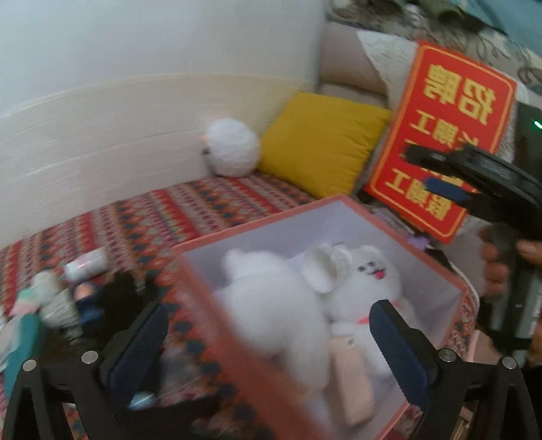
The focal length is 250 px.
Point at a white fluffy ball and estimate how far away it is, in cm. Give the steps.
Location: (234, 152)
Opposite edges: (203, 148), (260, 147)
Size in the image = √((260 - 203)² + (148 - 147)²) = 57 px
True size ≈ 16.7 cm
Distance from the camera = focal length · true size / size in the image = 250 · 16.7 / 57 = 73.2 cm
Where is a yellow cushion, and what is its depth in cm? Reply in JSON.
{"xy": [322, 142], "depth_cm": 69.0}
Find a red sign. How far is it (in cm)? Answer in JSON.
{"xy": [447, 135], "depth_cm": 50.1}
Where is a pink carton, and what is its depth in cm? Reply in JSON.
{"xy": [349, 382], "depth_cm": 24.5}
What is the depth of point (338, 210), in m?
0.480
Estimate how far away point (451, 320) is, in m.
0.264
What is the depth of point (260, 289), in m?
0.283
